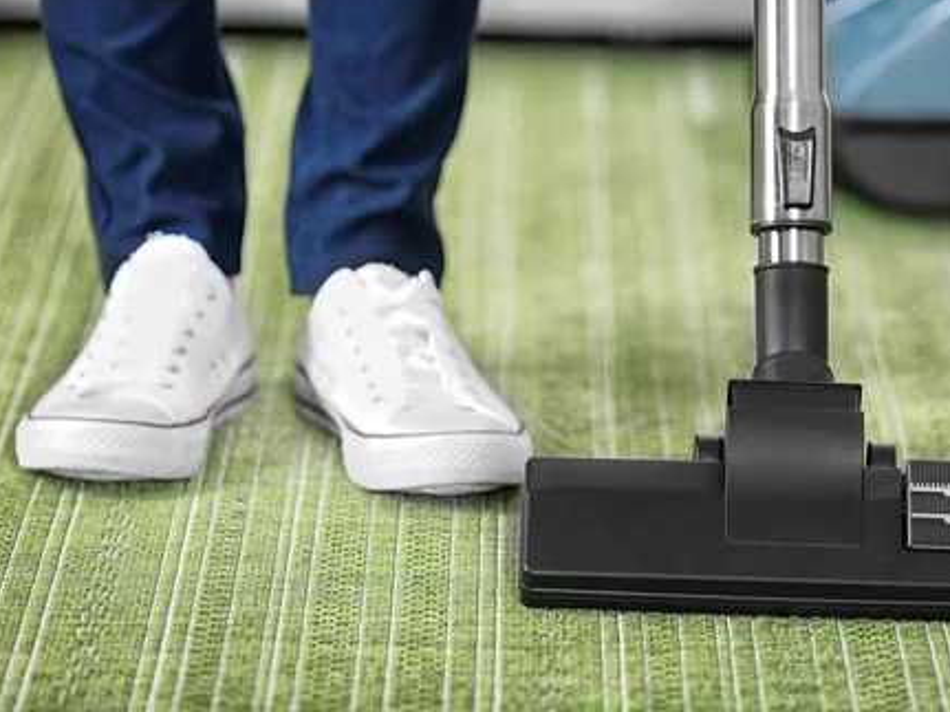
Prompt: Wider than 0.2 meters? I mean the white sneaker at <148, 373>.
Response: No.

